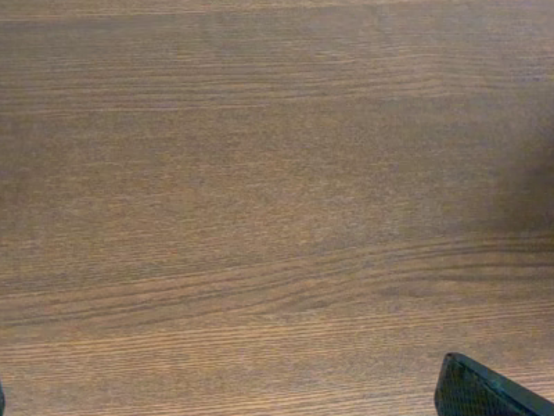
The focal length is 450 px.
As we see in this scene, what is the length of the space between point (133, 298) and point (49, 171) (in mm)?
122

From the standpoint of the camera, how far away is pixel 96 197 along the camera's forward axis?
0.327 metres

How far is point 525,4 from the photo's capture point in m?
0.472

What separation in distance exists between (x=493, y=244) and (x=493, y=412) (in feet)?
1.015

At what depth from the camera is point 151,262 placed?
0.315 meters

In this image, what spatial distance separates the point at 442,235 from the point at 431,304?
5.6 centimetres

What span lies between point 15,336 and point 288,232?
0.204m

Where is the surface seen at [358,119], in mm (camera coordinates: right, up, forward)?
(66, 74, 390)

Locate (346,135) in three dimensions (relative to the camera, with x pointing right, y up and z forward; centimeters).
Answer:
(5.6, 6.0, 38.2)

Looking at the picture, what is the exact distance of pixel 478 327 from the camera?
33.4 cm

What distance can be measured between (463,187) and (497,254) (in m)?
0.058

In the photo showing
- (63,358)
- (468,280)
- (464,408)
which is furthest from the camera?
(468,280)

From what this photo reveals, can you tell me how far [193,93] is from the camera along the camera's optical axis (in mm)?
376

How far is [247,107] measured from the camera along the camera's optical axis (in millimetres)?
378

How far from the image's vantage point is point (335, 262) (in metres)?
0.337

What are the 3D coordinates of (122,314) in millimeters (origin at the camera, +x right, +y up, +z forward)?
(-107, -73, 298)

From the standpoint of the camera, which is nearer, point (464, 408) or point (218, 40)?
point (464, 408)

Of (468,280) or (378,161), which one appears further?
(378,161)

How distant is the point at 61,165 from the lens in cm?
33.3

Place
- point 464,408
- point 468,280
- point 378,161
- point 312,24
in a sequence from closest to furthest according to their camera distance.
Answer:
point 464,408, point 468,280, point 378,161, point 312,24

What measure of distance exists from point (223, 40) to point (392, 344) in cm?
28.7

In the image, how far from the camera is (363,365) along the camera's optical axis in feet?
1.020
